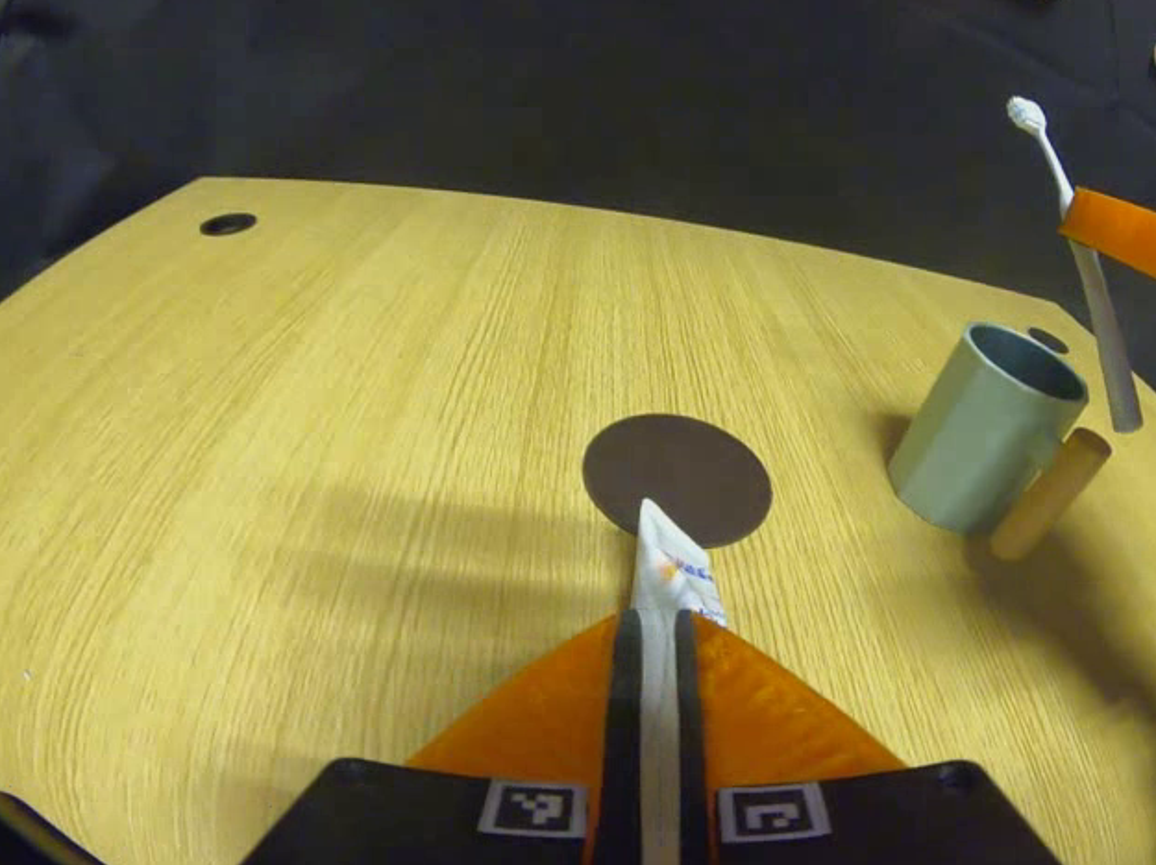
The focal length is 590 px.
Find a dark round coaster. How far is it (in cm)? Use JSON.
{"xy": [677, 477], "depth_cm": 29.1}
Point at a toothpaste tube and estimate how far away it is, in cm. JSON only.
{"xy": [672, 577], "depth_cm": 21.1}
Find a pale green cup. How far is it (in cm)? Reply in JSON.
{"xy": [986, 427], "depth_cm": 25.3}
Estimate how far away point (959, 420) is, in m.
0.26
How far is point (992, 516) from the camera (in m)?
0.28
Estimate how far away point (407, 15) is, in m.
0.39
